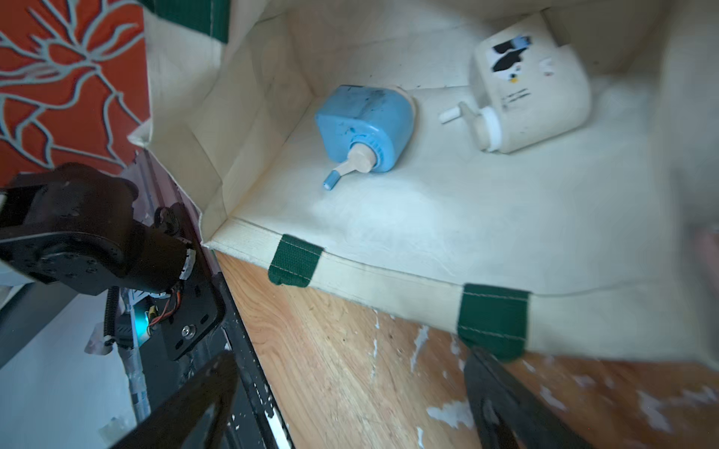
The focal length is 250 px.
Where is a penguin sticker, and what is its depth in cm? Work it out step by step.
Pixel: (505, 53)
Edges: (490, 48), (521, 60)
Span in pixels = sqrt((521 - 490)^2 + (60 - 48)^2) = 33 px
Physical span ≈ 2.5 cm
Distance from the camera = focal length * physical span / span in pixels = 250 * 2.5 / 33 = 18.9 cm
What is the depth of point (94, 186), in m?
0.21
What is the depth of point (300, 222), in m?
0.25
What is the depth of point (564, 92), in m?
0.18
